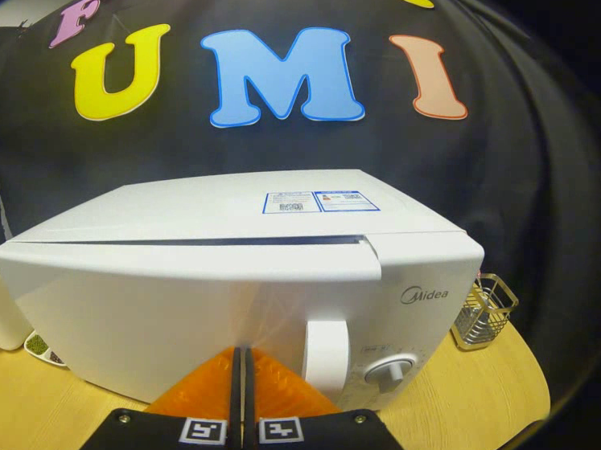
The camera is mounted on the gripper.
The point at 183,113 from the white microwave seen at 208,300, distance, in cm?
57.3 cm
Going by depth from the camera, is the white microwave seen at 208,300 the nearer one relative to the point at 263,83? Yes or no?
yes
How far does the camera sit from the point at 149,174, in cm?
55.6 cm
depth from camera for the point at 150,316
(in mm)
122 mm
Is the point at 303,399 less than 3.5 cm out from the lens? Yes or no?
no
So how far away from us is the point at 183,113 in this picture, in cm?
51.8 cm
